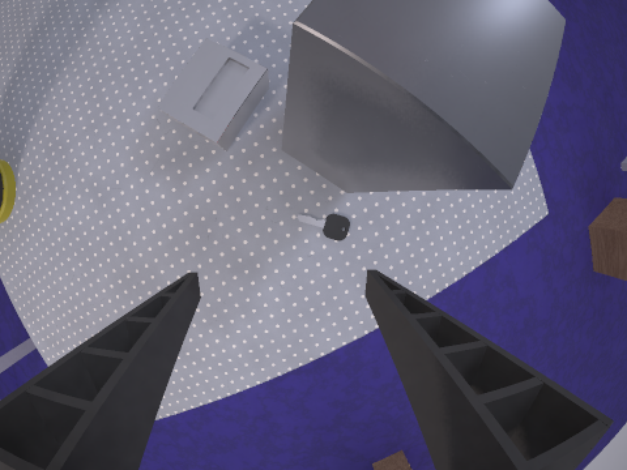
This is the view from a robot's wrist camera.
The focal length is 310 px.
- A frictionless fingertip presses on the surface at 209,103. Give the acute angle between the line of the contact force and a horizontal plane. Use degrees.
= 89
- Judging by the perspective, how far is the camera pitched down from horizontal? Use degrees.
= 80
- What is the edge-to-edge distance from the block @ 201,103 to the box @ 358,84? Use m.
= 0.046
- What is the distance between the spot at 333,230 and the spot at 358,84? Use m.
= 0.231
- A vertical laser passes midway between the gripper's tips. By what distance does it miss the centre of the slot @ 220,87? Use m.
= 0.150
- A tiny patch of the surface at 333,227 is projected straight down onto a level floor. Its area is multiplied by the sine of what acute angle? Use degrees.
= 90
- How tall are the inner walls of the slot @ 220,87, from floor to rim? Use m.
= 0.005
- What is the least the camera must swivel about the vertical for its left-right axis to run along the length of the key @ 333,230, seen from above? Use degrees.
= 16
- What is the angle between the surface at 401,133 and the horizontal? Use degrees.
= 90
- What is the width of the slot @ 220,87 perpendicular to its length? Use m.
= 0.022
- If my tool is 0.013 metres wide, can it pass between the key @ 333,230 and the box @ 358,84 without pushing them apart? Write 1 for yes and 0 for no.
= 1
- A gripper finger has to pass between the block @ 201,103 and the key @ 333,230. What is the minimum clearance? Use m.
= 0.097
